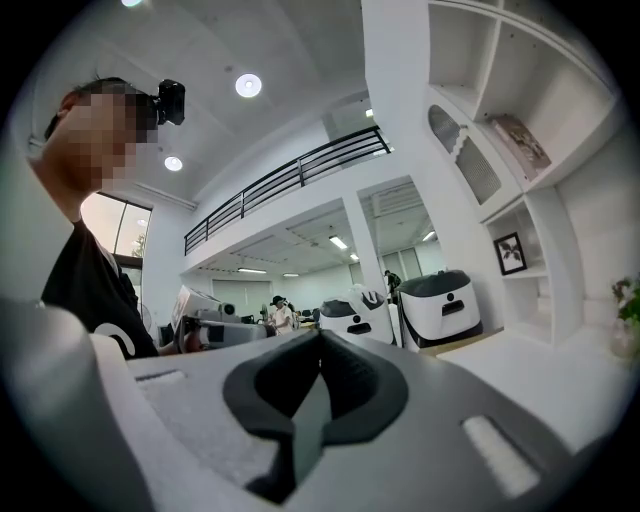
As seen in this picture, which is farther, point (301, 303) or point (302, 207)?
point (301, 303)

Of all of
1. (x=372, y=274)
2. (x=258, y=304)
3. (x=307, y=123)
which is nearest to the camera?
(x=372, y=274)

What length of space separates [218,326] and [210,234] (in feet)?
14.902

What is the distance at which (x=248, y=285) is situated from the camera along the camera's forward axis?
605.3 centimetres

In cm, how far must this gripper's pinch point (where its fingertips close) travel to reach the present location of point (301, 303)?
666.5

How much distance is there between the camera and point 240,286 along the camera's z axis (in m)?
5.748

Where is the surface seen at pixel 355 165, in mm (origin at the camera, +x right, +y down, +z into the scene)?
(524, -1349, 2046)

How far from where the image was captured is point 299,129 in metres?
3.152

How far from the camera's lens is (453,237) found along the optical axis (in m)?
1.153

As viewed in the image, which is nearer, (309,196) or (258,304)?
(309,196)

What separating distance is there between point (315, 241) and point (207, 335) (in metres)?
4.014

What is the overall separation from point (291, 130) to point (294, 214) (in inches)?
107.47

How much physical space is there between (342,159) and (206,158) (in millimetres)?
4317

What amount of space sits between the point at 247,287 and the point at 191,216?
11.822 feet

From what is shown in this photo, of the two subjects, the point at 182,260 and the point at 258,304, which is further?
the point at 258,304

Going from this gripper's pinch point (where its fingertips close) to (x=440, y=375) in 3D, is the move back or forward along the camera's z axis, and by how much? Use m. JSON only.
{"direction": "back", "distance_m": 0.062}

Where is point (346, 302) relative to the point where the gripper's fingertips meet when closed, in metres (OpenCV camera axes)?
(0.189, 0.280, 0.921)

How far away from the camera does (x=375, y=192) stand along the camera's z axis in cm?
208.4

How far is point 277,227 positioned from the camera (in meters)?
2.690

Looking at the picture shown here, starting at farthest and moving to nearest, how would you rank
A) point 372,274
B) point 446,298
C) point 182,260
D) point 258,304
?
point 258,304 → point 182,260 → point 372,274 → point 446,298

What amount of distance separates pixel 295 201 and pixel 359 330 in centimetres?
210.8

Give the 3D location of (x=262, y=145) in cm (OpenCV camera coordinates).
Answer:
(-162.2, -307.0, 352.8)

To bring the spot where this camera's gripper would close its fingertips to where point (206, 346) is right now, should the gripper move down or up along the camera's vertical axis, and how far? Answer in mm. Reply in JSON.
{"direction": "down", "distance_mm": 66}

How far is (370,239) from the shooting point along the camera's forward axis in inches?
71.74

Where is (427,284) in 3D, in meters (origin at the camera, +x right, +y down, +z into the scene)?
(0.731, 0.201, 0.899)

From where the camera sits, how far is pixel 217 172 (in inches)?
162.59

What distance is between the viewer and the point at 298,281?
655.7cm
